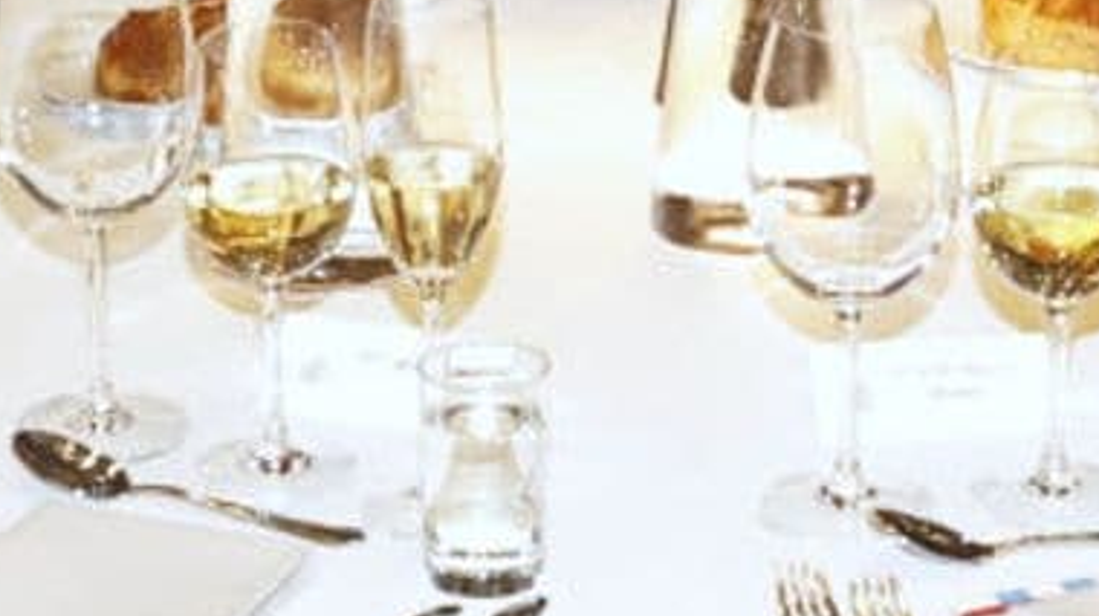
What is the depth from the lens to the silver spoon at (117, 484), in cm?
215.2
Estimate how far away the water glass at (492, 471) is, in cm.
208.0
